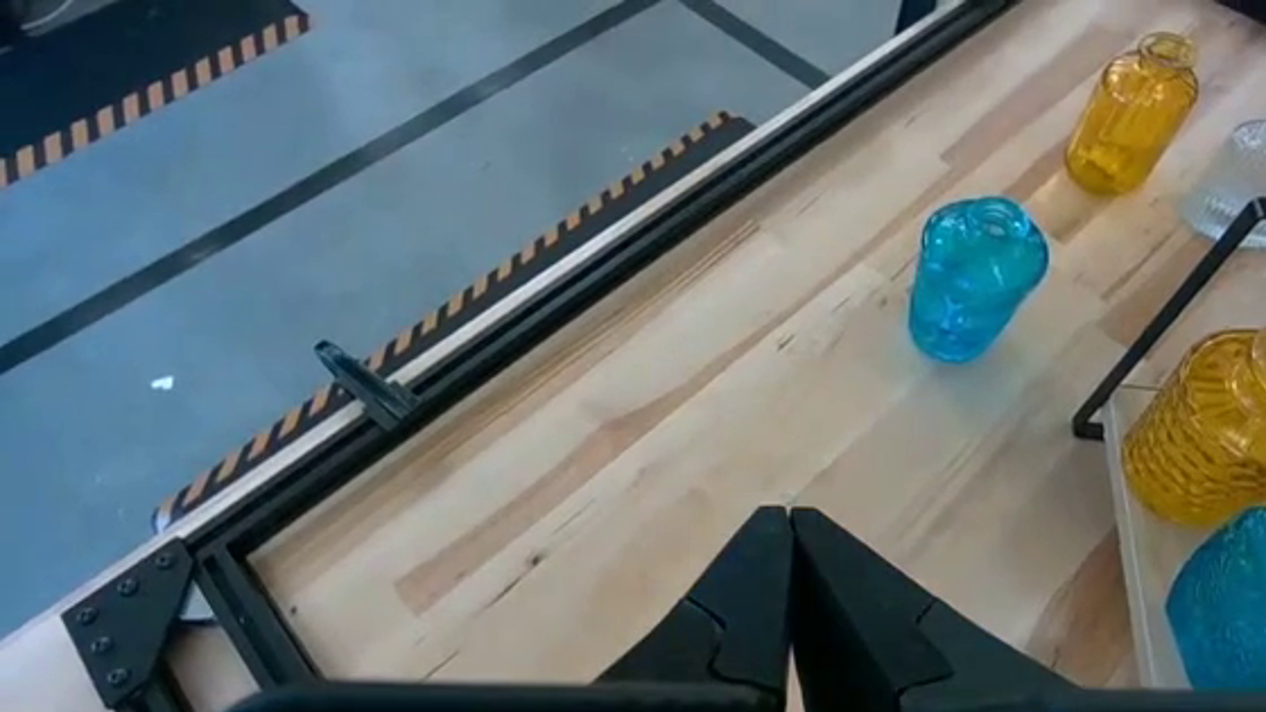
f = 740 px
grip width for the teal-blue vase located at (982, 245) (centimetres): 6
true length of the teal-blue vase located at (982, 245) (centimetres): 10
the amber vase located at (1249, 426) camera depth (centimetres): 29
